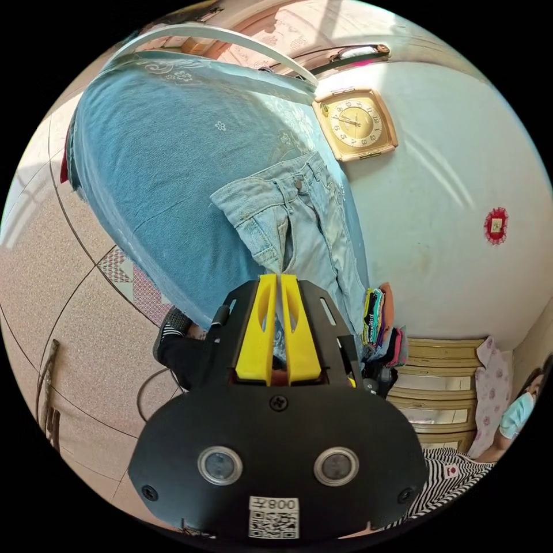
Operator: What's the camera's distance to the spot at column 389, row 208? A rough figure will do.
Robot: 112 centimetres.
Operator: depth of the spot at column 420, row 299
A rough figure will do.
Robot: 149 centimetres.
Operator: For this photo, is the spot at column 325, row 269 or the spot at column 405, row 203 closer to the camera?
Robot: The spot at column 325, row 269.
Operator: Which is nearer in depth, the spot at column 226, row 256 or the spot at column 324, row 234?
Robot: The spot at column 226, row 256.
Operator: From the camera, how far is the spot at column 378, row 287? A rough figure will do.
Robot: 171 centimetres.
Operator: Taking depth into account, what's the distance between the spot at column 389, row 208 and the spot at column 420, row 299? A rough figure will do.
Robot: 118 centimetres.
